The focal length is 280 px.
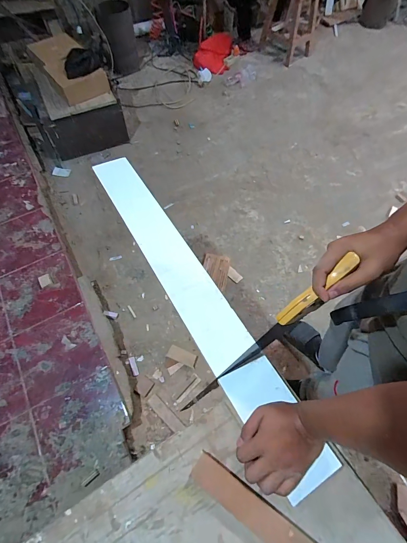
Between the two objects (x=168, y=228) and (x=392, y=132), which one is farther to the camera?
(x=392, y=132)

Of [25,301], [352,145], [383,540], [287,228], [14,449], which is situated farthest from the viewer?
[352,145]

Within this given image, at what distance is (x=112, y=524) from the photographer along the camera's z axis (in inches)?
16.06

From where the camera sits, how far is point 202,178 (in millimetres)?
1664

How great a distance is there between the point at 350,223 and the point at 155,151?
4.147 feet

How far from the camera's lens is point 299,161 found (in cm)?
177.4

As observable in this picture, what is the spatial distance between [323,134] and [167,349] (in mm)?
1745

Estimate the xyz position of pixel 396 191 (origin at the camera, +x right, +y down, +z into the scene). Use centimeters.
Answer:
(112.7, -46.4, 163.5)

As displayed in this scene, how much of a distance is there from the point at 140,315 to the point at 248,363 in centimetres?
87.7

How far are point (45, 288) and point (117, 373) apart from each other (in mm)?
510

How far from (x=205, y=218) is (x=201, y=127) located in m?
0.77

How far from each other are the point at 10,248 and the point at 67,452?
96.1cm

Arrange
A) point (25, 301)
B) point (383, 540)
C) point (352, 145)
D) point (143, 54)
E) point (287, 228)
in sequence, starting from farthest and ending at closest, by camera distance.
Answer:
point (143, 54)
point (352, 145)
point (287, 228)
point (25, 301)
point (383, 540)

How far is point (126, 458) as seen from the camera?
0.94m

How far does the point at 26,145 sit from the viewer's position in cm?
181.1

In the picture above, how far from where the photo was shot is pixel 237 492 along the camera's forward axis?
422mm

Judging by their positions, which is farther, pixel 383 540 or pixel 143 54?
pixel 143 54

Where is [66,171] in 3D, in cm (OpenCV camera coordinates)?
(-86.8, -63.6, 177.9)

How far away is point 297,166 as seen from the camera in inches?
68.66

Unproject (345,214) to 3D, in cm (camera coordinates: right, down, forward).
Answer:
(79.6, -32.2, 157.2)

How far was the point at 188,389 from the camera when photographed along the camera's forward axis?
3.776 ft

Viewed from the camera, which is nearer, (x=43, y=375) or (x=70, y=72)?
(x=43, y=375)

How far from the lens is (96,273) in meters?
1.38
